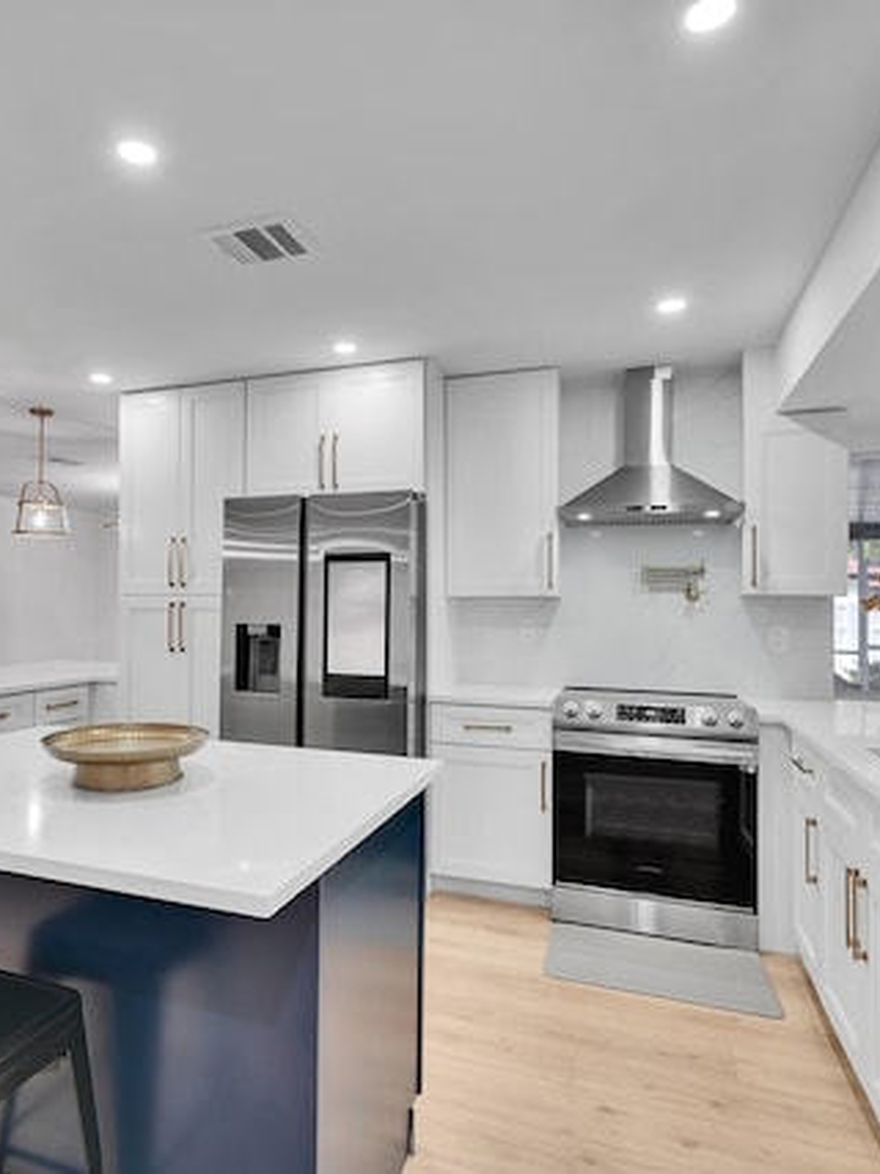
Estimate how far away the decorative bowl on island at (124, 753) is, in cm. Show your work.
Edge pixels: (41, 740), (206, 740)
Real span ≈ 35.7 cm
Apparent span = 206 - 41 = 165 px
Focal length ≈ 750 px
Distance = focal length × real span / apparent span = 750 × 35.7 / 165 = 162.3 cm
